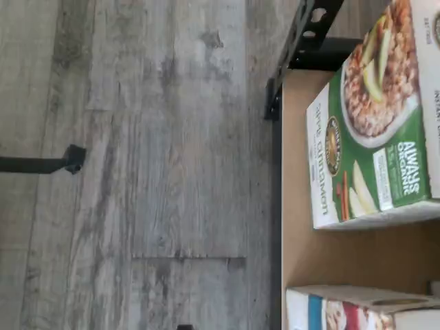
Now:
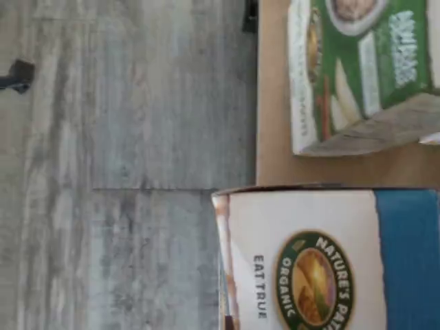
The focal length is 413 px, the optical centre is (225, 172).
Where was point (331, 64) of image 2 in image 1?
[349, 164]
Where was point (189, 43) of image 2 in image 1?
[218, 130]
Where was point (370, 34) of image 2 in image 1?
[382, 150]
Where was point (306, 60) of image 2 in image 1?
[326, 154]
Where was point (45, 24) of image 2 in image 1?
[96, 114]
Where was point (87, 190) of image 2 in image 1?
[128, 258]
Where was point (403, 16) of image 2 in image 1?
[408, 145]
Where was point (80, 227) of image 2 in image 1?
[121, 293]
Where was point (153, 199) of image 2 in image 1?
[186, 267]
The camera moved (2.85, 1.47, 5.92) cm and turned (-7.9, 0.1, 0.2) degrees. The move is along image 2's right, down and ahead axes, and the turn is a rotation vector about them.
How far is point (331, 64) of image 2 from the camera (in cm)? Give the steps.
Match in image 1: (349, 164)
Lens distortion: small
Without the rotation = (349, 164) rotated by (7.9, -0.1, -0.2) degrees = (350, 106)
Parallax in y = 106 − 64 = 42 px
Pixels from centre = 106 − 172 = -66 px
Depth = (focal length × move down − pixels from centre × move ahead) / parallax = (413 × 1.47 − (-66) × 5.92) / 42 = (607.11 − (-390.72)) / 42 = 997.83 / 42 = 23.8 cm
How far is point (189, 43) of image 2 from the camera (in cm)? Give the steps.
Match in image 1: (218, 130)
Lens distortion: small
Without the rotation = (218, 130) rotated by (7.9, -0.1, -0.2) degrees = (217, 71)
Parallax in x = 217 − 189 = 28 px
Pixels from centre = 217 − 225 = -8 px
Depth = (focal length × move right − pixels from centre × move ahead) / parallax = (413 × 2.85 − (-8) × 5.92) / 28 = (1177.05 − (-47.36)) / 28 = 1224.41 / 28 = 43.7 cm
